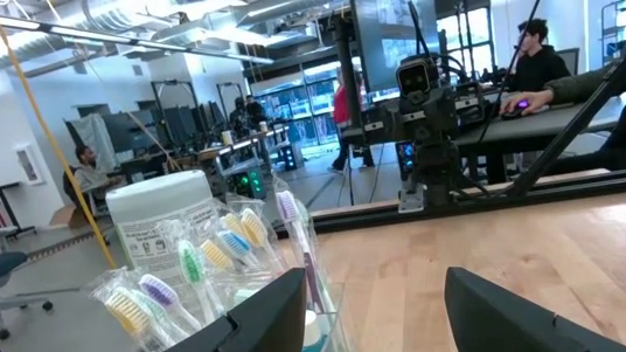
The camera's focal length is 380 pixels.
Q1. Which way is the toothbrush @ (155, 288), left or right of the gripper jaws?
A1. Left

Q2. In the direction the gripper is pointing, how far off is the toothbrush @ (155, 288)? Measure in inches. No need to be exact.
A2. 5 inches

